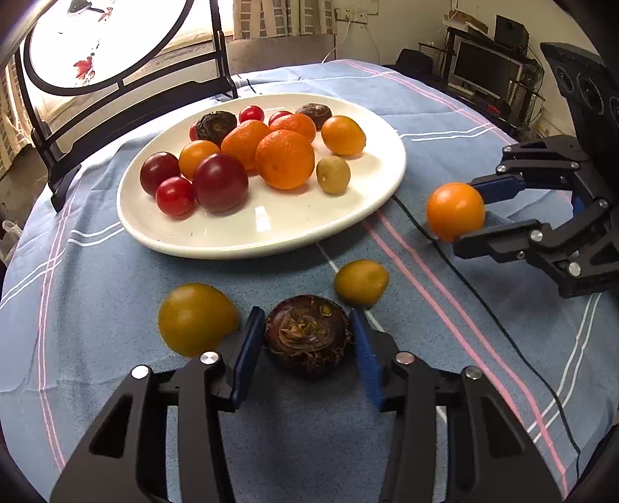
Q1. Quick one: depth of the brown fruit at x=308, y=333 (mm)?
A1. 100 mm

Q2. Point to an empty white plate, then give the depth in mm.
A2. not in frame

Q3. What is the distance between the camera and point x=112, y=341 (mm)?
A3. 109 mm

Q4. How far back from the lens is the yellow fruit at x=197, y=318 (mm)?
A4. 95 mm

Q5. What's the straight distance from point x=229, y=431 over to point x=311, y=256 (mm)?
A5. 113 mm

Q6. Can you see a plate?
A6. yes

